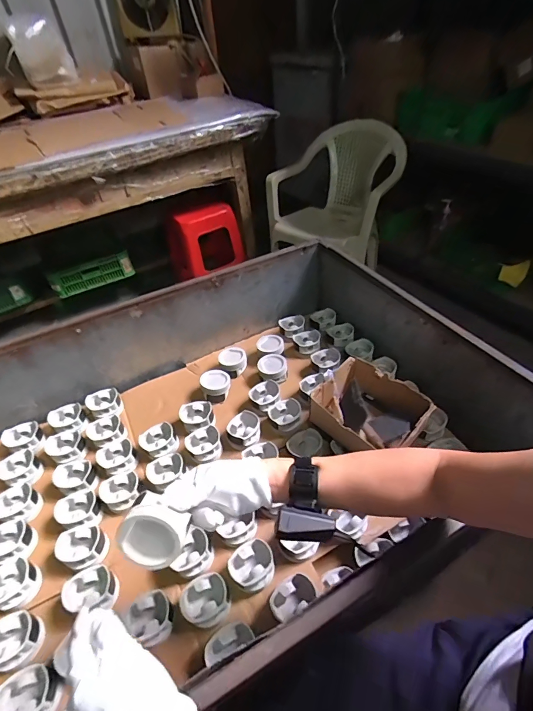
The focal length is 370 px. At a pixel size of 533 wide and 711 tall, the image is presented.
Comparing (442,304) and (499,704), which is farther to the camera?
(442,304)

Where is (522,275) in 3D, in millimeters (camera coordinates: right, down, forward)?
(1063, -330, 1523)

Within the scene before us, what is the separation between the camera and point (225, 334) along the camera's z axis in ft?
3.596

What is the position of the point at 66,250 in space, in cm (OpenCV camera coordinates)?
(-110.5, -57.8, 208.7)

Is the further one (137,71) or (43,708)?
(137,71)

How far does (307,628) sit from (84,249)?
222.1 cm

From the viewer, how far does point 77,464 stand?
0.805 metres

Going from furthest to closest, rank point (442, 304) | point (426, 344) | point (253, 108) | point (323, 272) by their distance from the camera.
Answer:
1. point (442, 304)
2. point (253, 108)
3. point (323, 272)
4. point (426, 344)

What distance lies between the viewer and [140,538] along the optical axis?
42.0 centimetres

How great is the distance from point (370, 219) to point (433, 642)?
1.390 metres

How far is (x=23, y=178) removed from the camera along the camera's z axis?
50.47 inches

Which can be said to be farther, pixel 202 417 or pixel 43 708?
pixel 202 417

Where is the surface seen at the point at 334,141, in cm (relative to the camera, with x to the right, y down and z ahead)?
(29.7, -93.1, 163.7)

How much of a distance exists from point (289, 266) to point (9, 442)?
0.817m

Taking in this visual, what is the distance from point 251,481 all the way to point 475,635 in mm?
333

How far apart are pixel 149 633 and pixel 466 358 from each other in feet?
2.404

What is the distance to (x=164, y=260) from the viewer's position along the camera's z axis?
223.7 centimetres

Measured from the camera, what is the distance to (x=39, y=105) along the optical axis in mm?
1657

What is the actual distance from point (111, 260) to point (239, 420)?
1363 millimetres

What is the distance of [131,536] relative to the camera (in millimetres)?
420

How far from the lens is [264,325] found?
1116 millimetres

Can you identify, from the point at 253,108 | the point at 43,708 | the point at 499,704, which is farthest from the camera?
the point at 253,108

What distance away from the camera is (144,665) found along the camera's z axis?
33.1 cm
